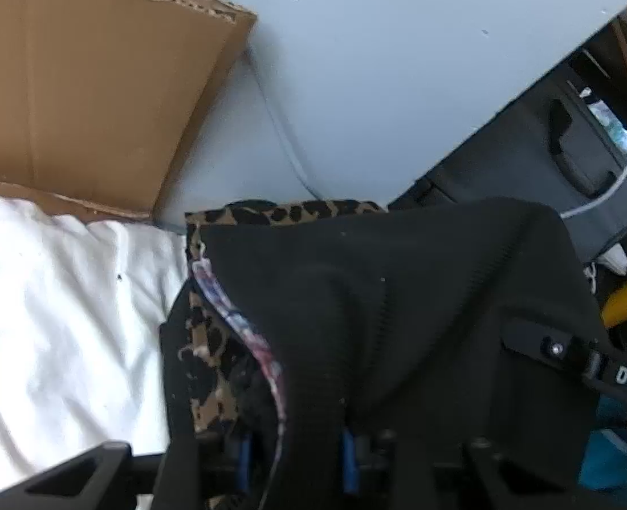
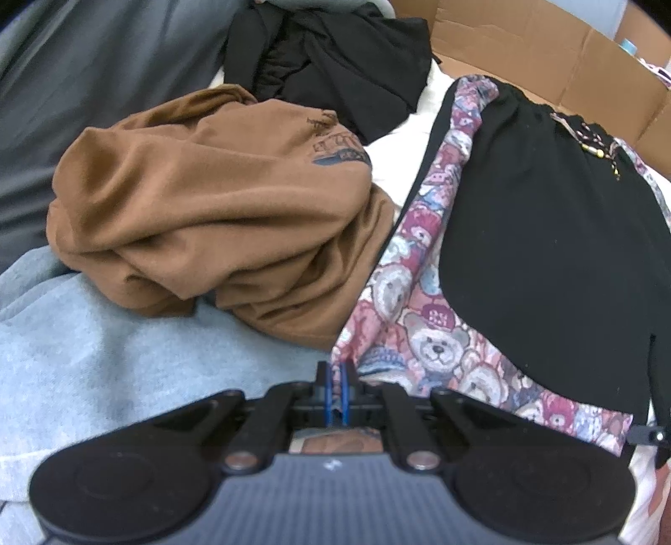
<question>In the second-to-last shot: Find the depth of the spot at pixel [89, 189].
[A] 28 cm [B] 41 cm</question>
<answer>A</answer>
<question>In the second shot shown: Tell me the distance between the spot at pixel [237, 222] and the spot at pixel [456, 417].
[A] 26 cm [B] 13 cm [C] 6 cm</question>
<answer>B</answer>
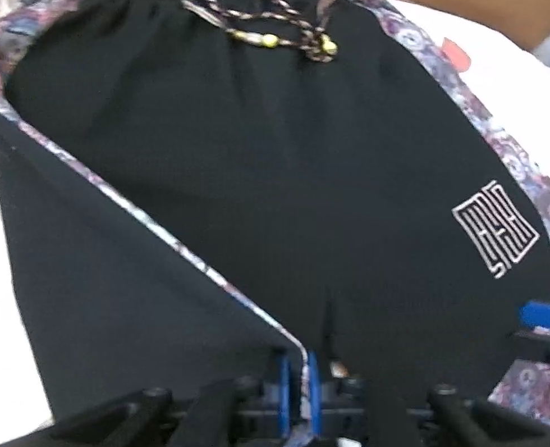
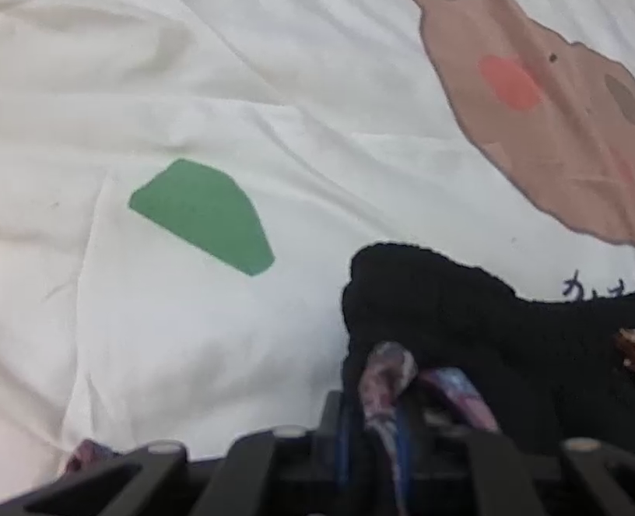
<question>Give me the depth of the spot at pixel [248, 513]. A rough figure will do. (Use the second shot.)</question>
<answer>4 cm</answer>
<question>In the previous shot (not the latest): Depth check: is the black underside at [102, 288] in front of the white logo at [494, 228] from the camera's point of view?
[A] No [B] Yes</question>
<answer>B</answer>
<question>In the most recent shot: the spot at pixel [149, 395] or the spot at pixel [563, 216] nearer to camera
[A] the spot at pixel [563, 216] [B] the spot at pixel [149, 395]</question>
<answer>B</answer>
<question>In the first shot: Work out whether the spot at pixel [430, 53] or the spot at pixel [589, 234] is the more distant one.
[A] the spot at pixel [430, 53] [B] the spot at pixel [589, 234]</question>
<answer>B</answer>
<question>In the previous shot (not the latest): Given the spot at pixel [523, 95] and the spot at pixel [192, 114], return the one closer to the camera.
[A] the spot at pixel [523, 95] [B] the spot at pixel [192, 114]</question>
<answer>B</answer>
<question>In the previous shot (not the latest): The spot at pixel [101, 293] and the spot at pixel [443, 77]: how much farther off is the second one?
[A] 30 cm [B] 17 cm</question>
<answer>B</answer>
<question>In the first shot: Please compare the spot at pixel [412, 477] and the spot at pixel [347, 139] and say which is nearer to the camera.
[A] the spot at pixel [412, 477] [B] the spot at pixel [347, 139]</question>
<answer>A</answer>
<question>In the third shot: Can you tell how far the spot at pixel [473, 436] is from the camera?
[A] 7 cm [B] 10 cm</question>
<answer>A</answer>
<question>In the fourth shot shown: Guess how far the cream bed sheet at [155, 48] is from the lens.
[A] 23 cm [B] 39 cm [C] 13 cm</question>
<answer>A</answer>
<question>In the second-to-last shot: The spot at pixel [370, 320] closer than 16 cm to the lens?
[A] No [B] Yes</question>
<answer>A</answer>
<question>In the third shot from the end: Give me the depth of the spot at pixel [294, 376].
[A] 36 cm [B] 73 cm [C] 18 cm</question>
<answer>C</answer>
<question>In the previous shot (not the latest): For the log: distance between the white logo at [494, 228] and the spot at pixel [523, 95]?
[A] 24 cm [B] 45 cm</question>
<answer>A</answer>
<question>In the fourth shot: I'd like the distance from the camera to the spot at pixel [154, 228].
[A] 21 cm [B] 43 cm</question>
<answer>A</answer>
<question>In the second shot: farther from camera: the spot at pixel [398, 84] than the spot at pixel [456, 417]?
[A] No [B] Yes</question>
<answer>B</answer>
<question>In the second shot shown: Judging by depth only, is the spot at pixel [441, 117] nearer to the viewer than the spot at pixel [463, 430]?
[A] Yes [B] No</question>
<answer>B</answer>
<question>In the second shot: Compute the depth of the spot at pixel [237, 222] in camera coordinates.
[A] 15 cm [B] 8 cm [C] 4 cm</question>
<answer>A</answer>
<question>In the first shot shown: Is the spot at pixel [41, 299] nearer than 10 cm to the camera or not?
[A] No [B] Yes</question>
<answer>A</answer>
